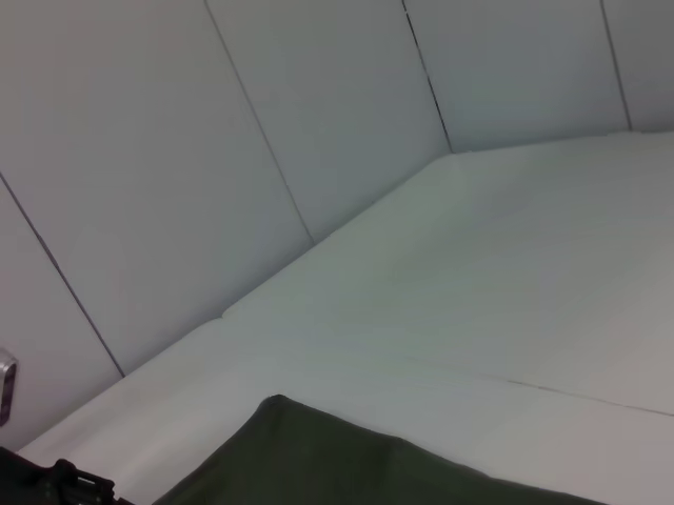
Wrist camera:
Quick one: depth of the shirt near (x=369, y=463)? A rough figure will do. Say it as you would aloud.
Five hundred twenty-seven millimetres
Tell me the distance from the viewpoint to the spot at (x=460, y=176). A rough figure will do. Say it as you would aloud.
One thousand one hundred twenty-six millimetres
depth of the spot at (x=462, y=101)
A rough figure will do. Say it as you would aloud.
One thousand two hundred millimetres
